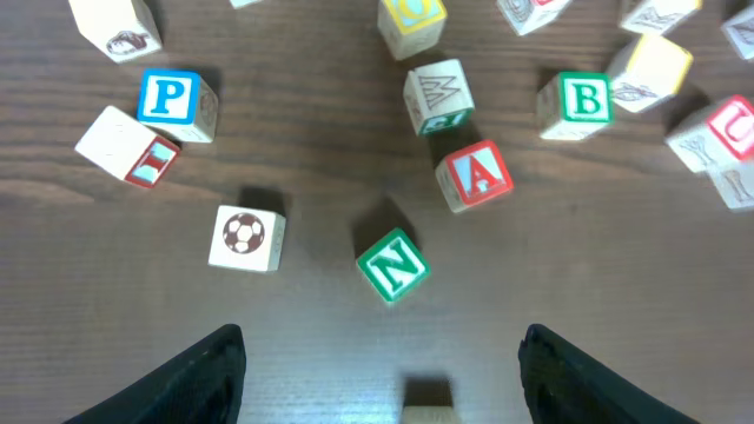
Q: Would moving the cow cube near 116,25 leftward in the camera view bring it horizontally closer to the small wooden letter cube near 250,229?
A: No.
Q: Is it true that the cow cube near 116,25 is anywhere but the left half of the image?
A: No.
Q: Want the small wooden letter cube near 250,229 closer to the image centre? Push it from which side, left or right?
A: Left.
